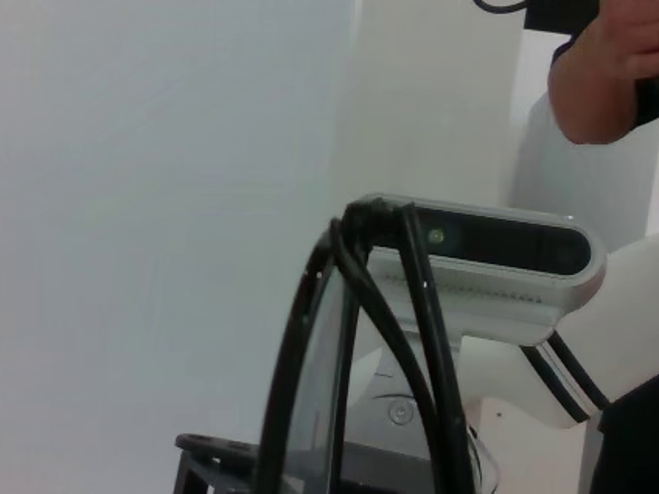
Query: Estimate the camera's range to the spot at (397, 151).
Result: roughly 1.854 m
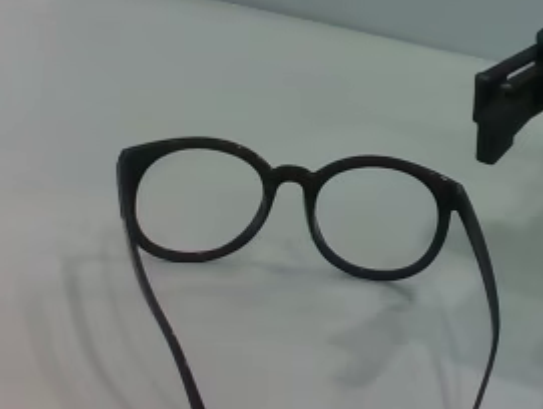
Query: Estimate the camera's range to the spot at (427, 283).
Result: roughly 0.532 m
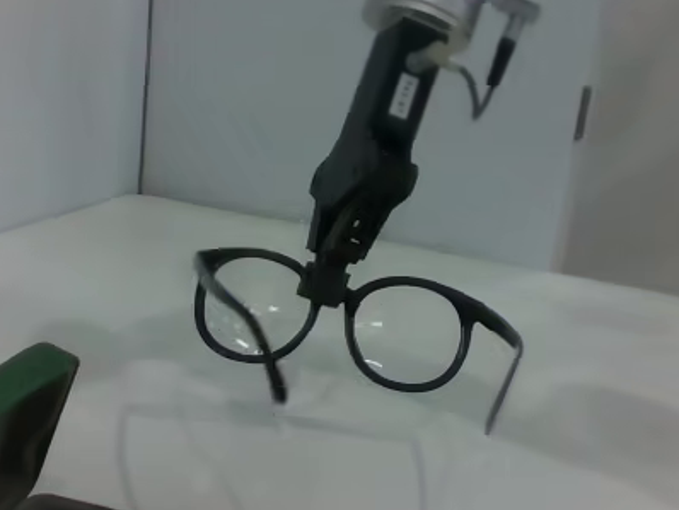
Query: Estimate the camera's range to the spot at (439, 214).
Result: roughly 0.904 m
